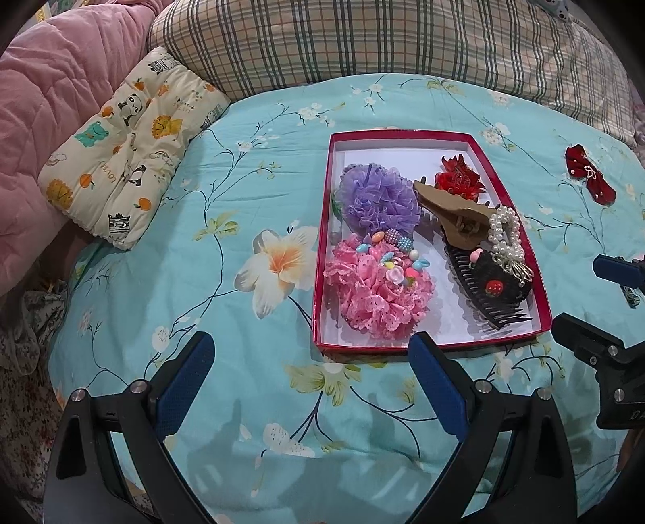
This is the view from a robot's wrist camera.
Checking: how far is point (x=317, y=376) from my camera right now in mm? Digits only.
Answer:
183
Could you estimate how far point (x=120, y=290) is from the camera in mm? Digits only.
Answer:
291
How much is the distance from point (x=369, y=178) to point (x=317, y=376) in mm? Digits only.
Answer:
173
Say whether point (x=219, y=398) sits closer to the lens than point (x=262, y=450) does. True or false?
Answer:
False.
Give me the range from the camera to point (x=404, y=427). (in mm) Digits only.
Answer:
145
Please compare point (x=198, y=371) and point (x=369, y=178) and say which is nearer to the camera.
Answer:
point (x=198, y=371)
